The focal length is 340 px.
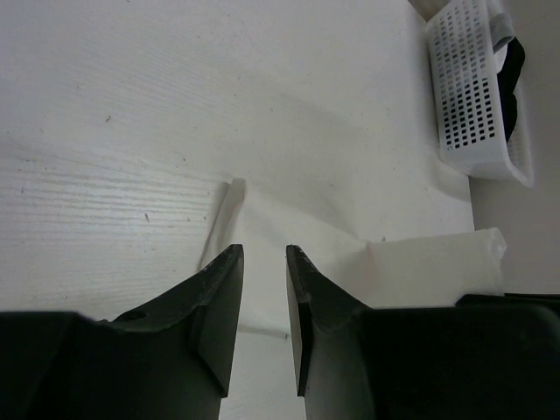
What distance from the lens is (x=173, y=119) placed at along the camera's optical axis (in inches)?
9.48

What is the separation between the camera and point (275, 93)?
318mm

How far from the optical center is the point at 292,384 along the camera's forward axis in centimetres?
28.8

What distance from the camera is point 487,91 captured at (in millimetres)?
528

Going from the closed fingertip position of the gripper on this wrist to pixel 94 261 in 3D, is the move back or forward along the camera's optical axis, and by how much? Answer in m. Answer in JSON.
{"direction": "forward", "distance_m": 0.044}

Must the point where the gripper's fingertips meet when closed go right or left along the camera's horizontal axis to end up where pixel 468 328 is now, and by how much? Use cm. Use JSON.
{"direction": "right", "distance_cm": 2.3}

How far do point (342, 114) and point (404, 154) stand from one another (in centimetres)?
15.7

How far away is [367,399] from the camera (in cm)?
3.6

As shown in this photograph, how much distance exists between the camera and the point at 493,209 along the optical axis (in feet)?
2.339

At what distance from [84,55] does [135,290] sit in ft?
0.478

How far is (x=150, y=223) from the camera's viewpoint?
0.219m

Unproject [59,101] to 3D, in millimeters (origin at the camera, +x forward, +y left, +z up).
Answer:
(191, 122, 64)

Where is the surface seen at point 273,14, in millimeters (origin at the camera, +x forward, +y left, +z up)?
(331, 0, 196)

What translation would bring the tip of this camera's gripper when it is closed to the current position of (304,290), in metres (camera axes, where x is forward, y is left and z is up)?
(-0.058, -0.013, -0.004)

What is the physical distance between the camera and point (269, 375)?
272mm

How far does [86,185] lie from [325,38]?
318 millimetres

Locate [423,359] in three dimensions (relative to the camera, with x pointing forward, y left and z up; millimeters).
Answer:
(31, -14, -13)

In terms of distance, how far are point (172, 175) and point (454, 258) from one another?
23.5 cm

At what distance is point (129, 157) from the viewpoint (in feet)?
0.707

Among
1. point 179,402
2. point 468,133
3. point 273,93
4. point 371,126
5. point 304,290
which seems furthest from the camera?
point 468,133

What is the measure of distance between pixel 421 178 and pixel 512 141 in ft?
1.077

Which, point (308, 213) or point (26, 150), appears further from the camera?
point (308, 213)

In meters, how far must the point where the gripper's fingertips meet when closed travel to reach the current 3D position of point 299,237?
0.166

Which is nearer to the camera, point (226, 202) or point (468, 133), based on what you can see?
point (226, 202)

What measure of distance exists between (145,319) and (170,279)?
16.1 cm

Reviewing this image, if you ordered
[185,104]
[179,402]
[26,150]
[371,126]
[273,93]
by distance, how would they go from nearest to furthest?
[179,402]
[26,150]
[185,104]
[273,93]
[371,126]

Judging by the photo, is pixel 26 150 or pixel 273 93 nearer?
pixel 26 150
